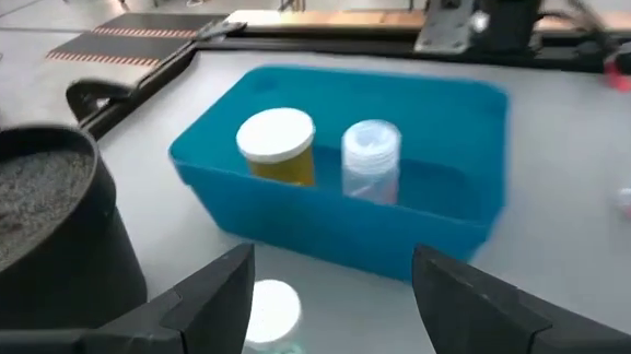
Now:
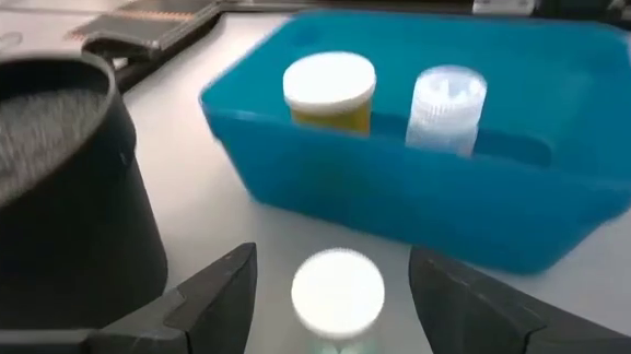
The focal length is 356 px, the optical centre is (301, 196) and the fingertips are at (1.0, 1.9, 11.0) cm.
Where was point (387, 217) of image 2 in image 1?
[324, 245]
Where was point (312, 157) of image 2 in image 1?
[262, 200]
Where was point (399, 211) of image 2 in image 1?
[332, 240]
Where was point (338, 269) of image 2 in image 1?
[268, 294]
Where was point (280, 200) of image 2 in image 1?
[243, 231]
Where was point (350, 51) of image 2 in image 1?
[292, 107]
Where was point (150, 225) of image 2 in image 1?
[131, 261]
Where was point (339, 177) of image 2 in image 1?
[285, 214]
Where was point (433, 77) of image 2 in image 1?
[358, 131]
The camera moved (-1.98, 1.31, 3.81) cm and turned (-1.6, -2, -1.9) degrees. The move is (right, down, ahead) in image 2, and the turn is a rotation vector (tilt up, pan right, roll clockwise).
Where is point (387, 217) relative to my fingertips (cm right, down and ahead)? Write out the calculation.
Same point in image 1: (324, 245)
Lens distortion: small
Corrected for the turn = (324, 245) rotated by (1.6, 2, 1.9) degrees = (335, 236)
Disparity in x = 335 - 387 = -52 px
Pixels from centre = 335 - 301 = 34 px
Depth = (focal length * move right - pixels from centre * move ahead) / disparity = (356 * (-1.98) - 34 * 3.81) / (-52) = (-704.88 - 129.54) / (-52) = -834.42 / (-52) = 16.0 cm
Right of the camera = (x - centre x) * depth / focal length = (387 - 301) * 16.0 / 356 = 3.9 cm
Down from the camera = (y - centre y) * depth / focal length = (217 - 196) * 16.0 / 356 = 0.9 cm
From the fingertips = (right, down, depth) - fingertips = (3.9, 0.9, 16.0) - (1.0, 1.9, 11.0) = (2.9, -1.0, 5.0) cm
Would closing now pinch that exact spot? no
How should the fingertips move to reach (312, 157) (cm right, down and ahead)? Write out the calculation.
Same point in image 1: (262, 200)
Lens distortion: small
Corrected for the turn = (262, 200) rotated by (1.6, 2, 1.9) degrees = (275, 189)
Disparity in x = 275 - 312 = -37 px
Pixels from centre = 275 - 301 = -26 px
Depth = (focal length * move right - pixels from centre * move ahead) / disparity = (356 * (-1.98) - (-26) * 3.81) / (-37) = (-704.88 - (-99.06)) / (-37) = -605.82 / (-37) = 16.4 cm
Right of the camera = (x - centre x) * depth / focal length = (312 - 301) * 16.4 / 356 = 0.5 cm
Down from the camera = (y - centre y) * depth / focal length = (157 - 196) * 16.4 / 356 = -1.8 cm
From the fingertips = (right, down, depth) - fingertips = (0.5, -1.8, 16.4) - (1.0, 1.9, 11.0) = (-0.5, -3.7, 5.4) cm
Would closing now pinch that exact spot? no
